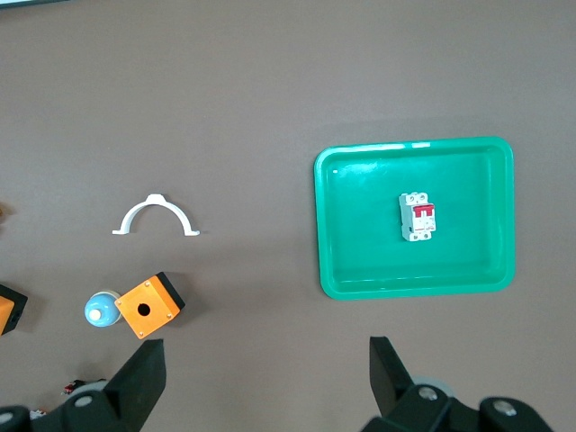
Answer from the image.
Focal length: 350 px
From this photo, how wide is the green tray at (464, 175)? Around 0.327 m
Depth to the green tray at (464, 175), please. Around 0.604 m
